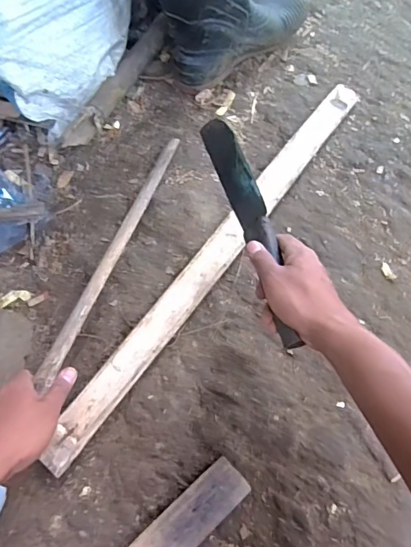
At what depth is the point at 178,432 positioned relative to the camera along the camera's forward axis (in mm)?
516

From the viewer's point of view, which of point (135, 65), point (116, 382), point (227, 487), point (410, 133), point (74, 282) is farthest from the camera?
point (135, 65)

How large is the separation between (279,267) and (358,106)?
0.445 meters

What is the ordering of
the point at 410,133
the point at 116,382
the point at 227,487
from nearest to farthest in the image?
the point at 227,487
the point at 116,382
the point at 410,133

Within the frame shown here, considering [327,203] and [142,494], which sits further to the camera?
[327,203]

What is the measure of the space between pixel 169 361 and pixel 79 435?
13.6 centimetres

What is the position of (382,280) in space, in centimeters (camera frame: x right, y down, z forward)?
(24.0, 1.0, 59.2)

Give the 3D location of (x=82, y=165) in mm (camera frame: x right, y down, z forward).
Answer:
(-203, -179, 720)

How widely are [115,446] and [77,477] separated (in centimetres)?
5.3

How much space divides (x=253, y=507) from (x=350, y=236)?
0.373 meters

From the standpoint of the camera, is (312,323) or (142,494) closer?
(312,323)

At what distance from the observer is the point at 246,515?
0.478m

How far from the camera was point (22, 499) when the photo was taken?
497 mm

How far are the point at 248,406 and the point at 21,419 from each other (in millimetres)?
255

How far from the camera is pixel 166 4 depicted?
63.2cm

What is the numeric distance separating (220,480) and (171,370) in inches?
5.55

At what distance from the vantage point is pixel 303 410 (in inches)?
20.57

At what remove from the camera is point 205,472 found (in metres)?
0.484

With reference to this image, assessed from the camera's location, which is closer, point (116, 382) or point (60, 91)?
point (116, 382)

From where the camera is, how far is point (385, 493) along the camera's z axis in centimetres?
48.0

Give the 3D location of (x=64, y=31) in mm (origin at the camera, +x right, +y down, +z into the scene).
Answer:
(-213, -365, 660)

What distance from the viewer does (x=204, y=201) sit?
644 mm

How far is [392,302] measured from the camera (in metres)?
0.577
